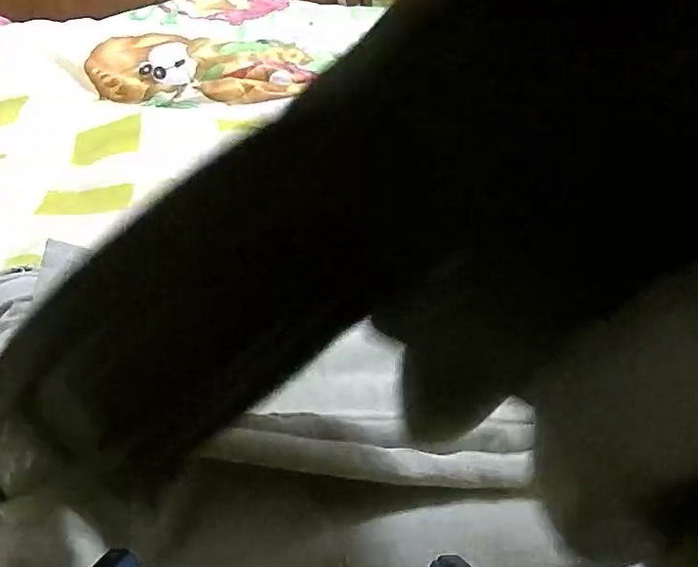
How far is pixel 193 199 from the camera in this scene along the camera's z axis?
0.068m

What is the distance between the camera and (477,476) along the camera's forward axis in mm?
168

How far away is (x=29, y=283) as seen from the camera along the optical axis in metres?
0.249

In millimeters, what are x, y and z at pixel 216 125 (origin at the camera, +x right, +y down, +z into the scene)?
(-93, -116, 494)

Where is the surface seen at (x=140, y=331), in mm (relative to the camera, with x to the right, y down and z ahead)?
(-21, 5, 70)

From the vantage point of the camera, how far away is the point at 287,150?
67 mm

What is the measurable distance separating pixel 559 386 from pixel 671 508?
26 millimetres

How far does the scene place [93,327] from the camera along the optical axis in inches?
2.78

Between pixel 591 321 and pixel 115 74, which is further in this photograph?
pixel 115 74

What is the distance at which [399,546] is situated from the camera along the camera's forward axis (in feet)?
0.521

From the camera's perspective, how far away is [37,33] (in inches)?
35.30

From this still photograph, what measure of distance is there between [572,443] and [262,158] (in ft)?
0.172

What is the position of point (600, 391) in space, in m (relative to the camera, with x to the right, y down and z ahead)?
(0.030, 0.012, 0.080)

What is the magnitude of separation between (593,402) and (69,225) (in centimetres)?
33.7

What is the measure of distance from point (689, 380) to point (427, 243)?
3.4cm

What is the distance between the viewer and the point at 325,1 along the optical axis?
2291 mm

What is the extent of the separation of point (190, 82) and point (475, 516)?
0.679 metres

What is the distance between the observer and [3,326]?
0.233m

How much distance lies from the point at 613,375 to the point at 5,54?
0.982 m
